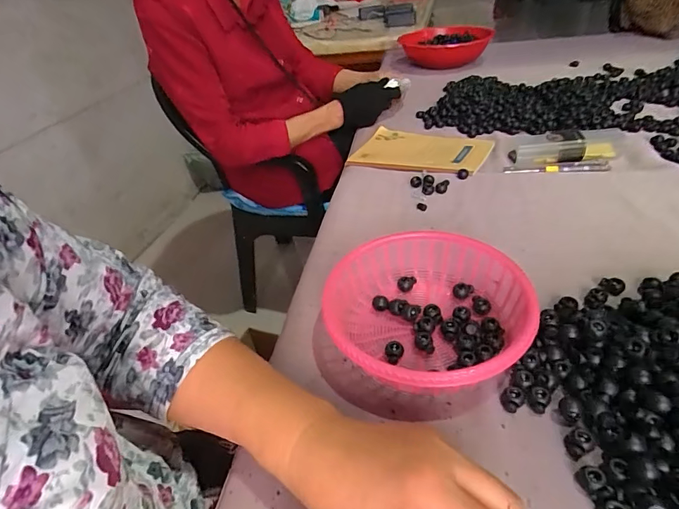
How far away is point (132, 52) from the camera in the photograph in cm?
130.2

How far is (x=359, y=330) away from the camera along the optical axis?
15.18 inches

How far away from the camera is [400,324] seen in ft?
1.262

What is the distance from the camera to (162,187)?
183.1 cm

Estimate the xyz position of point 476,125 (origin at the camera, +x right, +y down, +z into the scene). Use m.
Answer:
(0.254, -0.239, 0.765)

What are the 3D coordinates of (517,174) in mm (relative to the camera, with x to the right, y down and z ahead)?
(260, -117, 603)

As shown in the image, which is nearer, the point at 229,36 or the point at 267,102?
the point at 229,36

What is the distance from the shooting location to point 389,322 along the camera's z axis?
1.278ft

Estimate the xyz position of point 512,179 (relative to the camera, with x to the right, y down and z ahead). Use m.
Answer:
(0.247, -0.107, 0.591)

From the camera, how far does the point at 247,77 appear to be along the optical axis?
829 mm

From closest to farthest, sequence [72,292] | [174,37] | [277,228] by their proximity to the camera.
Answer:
[72,292] → [174,37] → [277,228]

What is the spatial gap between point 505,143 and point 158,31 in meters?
0.622

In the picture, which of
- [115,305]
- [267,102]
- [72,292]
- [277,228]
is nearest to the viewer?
[72,292]

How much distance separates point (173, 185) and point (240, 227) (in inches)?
36.24

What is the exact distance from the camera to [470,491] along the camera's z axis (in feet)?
0.679

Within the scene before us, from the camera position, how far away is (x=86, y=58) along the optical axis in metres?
1.305

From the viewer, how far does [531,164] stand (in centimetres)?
64.8

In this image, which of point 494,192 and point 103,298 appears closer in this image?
point 103,298

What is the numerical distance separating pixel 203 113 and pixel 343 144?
0.304 metres

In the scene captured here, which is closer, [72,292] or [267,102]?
[72,292]

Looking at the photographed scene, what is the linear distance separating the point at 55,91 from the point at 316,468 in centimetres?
154.1

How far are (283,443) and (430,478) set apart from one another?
9.0 cm

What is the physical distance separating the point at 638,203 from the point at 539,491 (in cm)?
39.1
